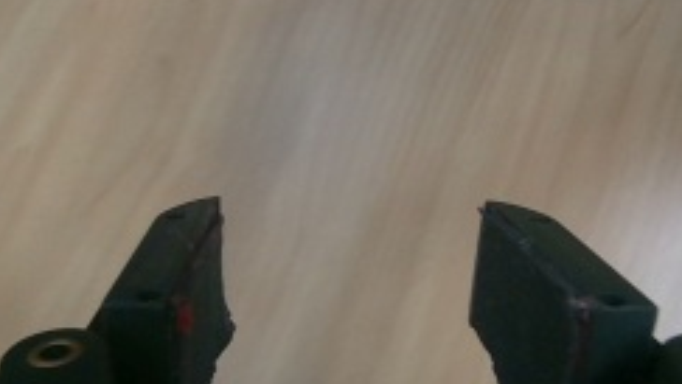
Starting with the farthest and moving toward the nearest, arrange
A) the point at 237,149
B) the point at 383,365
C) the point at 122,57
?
1. the point at 122,57
2. the point at 237,149
3. the point at 383,365

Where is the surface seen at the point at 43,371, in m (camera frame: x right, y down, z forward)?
(-0.032, 0.019, 0.061)

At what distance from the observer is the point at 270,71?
1.069 feet

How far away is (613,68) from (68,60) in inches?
11.50

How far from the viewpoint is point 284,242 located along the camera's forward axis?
29.1cm

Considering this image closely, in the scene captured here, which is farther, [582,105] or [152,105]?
[152,105]

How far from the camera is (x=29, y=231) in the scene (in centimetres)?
31.6

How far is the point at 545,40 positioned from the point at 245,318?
196 millimetres

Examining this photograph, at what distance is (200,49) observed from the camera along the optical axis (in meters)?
0.338

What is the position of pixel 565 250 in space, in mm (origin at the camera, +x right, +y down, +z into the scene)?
(31, 8, 88)

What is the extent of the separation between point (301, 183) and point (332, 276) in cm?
4.9

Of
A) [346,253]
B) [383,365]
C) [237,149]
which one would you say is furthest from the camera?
[237,149]

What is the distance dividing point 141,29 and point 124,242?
0.128 meters

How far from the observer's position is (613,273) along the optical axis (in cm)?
8.2

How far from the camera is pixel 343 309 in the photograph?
27.5 cm

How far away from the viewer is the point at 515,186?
28.3cm

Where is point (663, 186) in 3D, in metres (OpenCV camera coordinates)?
(0.138, -0.002, 0.273)

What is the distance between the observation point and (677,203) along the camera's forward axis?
0.270 m

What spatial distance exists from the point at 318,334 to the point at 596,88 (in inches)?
6.76

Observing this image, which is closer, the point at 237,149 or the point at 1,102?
the point at 237,149

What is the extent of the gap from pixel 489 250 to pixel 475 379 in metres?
0.173

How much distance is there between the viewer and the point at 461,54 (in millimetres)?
311
